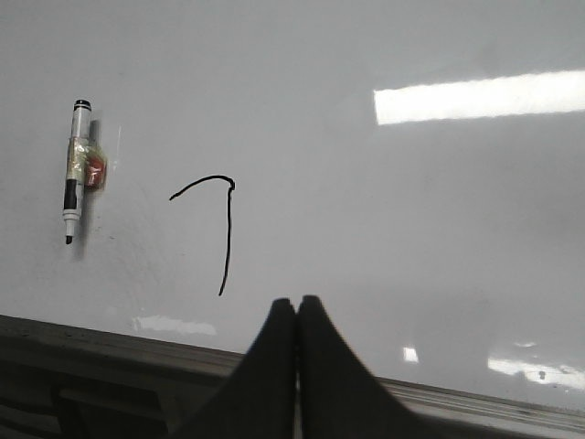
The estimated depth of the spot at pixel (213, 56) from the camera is 16.4 in.
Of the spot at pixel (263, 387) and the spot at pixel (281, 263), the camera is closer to the spot at pixel (263, 387).
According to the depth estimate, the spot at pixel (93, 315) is 15.3 in from the camera.
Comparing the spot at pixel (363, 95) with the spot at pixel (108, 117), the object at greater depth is the spot at pixel (108, 117).
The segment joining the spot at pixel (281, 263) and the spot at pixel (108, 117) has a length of 9.5 in.
